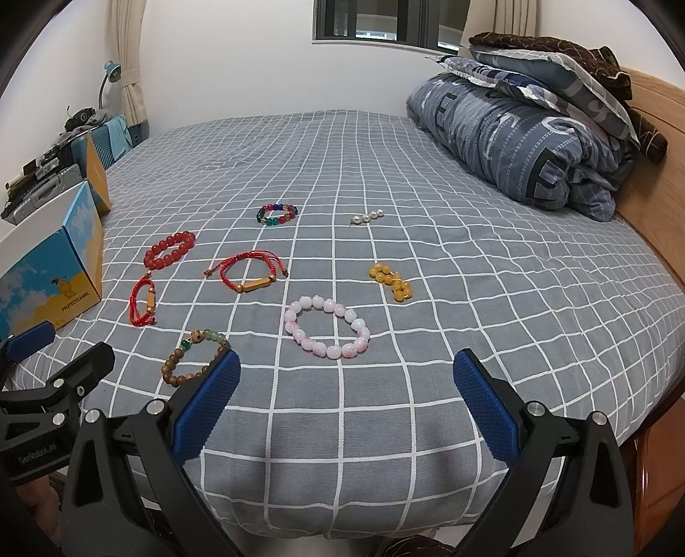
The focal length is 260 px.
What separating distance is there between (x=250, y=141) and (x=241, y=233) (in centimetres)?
72.5

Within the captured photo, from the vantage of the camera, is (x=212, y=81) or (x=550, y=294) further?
(x=212, y=81)

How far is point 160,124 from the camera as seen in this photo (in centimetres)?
98.5

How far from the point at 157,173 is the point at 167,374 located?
807 millimetres

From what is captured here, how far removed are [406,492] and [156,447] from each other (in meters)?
0.148

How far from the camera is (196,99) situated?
0.938 metres

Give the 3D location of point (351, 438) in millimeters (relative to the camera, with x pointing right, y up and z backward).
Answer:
(1, -105, -151)

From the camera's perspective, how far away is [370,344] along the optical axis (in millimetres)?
215

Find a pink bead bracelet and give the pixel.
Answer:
(326, 327)

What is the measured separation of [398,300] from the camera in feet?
0.855

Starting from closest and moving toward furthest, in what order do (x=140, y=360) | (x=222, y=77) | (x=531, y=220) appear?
(x=140, y=360) < (x=531, y=220) < (x=222, y=77)

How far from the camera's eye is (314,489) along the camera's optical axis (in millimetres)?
125

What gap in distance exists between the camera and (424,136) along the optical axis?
912 millimetres

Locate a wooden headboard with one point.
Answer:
(658, 193)

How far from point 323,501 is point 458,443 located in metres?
0.098

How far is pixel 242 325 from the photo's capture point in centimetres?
22.4

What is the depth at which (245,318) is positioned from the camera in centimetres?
23.1

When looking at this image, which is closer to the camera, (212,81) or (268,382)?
(268,382)

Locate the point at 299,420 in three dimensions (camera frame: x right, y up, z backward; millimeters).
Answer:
(-34, -96, -159)
